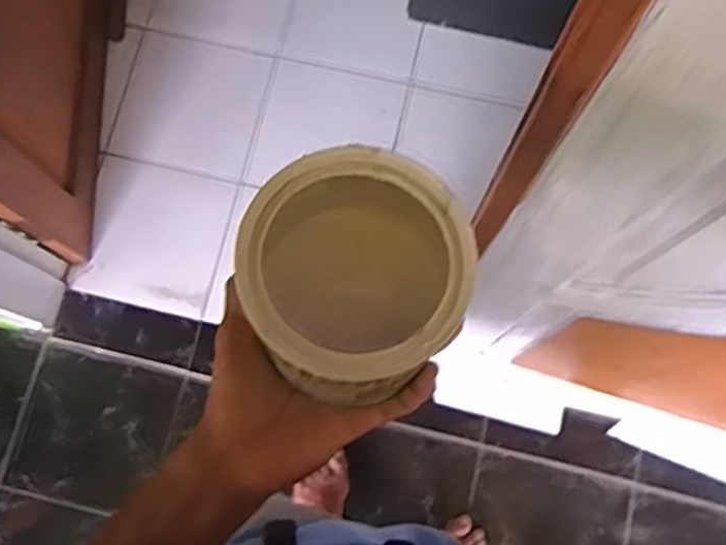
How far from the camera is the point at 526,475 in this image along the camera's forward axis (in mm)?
1468

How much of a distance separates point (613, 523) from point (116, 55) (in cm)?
143.3

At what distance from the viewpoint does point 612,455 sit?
1.462 metres

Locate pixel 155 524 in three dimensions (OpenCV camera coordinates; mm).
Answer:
(-115, 140, 418)

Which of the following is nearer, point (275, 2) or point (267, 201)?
point (267, 201)

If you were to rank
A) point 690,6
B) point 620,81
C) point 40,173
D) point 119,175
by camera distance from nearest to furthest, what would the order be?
point 690,6 → point 620,81 → point 40,173 → point 119,175

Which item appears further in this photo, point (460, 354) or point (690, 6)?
point (460, 354)

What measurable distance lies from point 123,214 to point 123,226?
1.04 inches

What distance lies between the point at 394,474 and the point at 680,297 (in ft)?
2.908

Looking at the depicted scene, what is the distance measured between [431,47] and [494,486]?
917 millimetres

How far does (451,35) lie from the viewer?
5.329ft

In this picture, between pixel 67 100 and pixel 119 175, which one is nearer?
pixel 67 100

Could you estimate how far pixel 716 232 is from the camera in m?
0.535

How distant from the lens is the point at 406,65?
1.630m

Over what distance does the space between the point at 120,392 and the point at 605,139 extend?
1.353m

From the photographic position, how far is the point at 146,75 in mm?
1652

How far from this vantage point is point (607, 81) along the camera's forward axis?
38.6 centimetres

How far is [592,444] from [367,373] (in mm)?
1259

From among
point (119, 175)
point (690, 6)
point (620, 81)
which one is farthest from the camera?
point (119, 175)

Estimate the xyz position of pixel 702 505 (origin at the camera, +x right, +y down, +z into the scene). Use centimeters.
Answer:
(65.3, 44.7, 145.7)

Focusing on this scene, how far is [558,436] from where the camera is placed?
146.7 cm

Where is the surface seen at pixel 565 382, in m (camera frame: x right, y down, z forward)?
(0.395, 0.214, 1.476)

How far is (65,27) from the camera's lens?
139.5 centimetres
